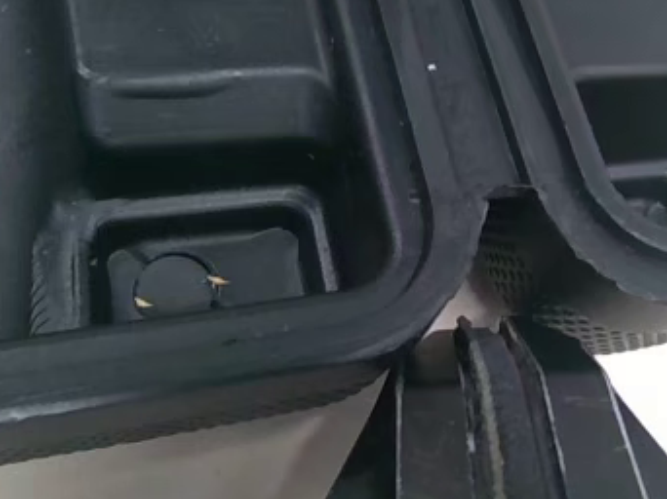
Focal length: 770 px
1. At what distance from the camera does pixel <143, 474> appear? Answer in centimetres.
9.0 cm or so.
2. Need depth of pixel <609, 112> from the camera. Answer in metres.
That's 0.099 m.
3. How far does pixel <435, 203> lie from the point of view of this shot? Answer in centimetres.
It's 7.9 cm away.
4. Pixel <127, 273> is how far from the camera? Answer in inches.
3.8 in.
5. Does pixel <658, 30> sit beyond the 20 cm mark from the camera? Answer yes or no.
no
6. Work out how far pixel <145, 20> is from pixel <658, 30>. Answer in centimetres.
About 6.6 cm apart.
